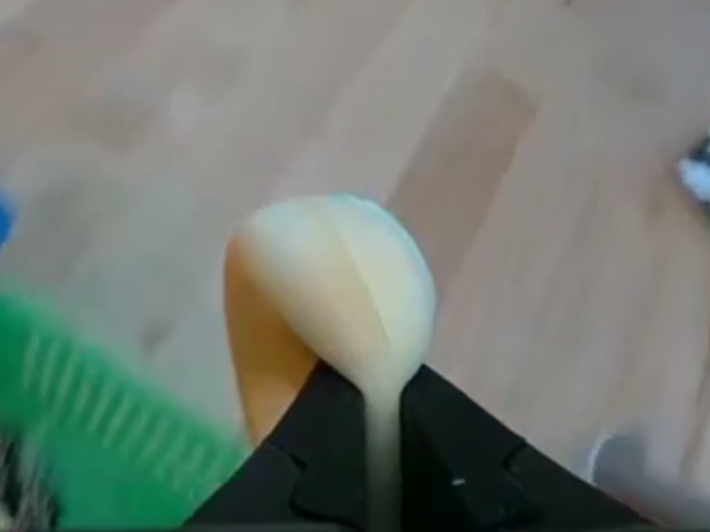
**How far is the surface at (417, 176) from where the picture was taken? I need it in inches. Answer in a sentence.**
The surface at (417, 176) is at a depth of 13.9 in.

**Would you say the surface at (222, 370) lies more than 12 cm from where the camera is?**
Yes.

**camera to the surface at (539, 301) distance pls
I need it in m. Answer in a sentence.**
The camera is separated from the surface at (539, 301) by 0.350 m.

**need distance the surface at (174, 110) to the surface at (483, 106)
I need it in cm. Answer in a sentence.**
distance from the surface at (174, 110) to the surface at (483, 106) is roughly 17.1 cm

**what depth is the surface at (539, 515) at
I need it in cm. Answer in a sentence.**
The estimated depth of the surface at (539, 515) from the camera is 6.2 cm.

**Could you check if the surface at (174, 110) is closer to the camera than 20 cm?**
No.

